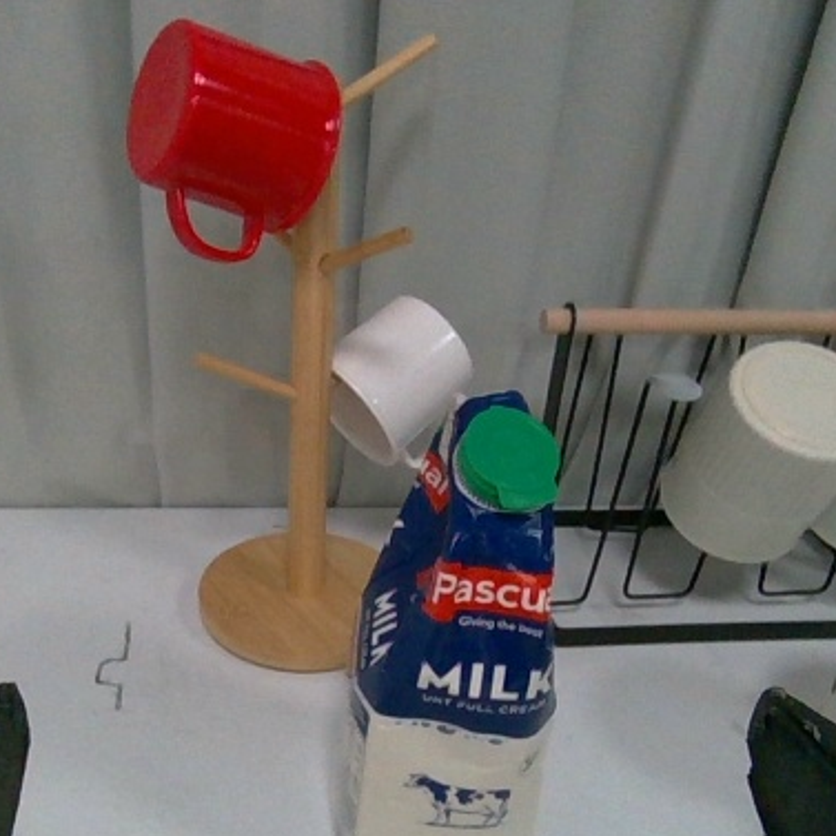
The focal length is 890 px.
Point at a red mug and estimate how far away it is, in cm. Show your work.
Location: (233, 123)
Opposite edges: (192, 251), (259, 46)
Apparent size = √((259 - 192)² + (251 - 46)²) = 216 px
Actual size ≈ 8.5 cm
Depth = focal length · actual size / apparent size = 890 · 8.5 / 216 = 35.0 cm
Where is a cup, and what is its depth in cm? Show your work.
Location: (402, 371)
Opposite edges: (351, 445), (436, 312)
Apparent size = √((436 - 351)² + (445 - 312)²) = 158 px
Actual size ≈ 8.9 cm
Depth = focal length · actual size / apparent size = 890 · 8.9 / 158 = 50.1 cm
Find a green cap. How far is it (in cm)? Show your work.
Location: (508, 460)
Opposite edges: (457, 452), (558, 465)
Apparent size = √((558 - 457)² + (465 - 452)²) = 102 px
Actual size ≈ 3.0 cm
Depth = focal length · actual size / apparent size = 890 · 3.0 / 102 = 26.2 cm
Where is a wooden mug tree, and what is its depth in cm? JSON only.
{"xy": [278, 595], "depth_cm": 52.4}
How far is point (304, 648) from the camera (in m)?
0.485
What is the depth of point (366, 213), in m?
0.493
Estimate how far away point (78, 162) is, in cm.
47.9
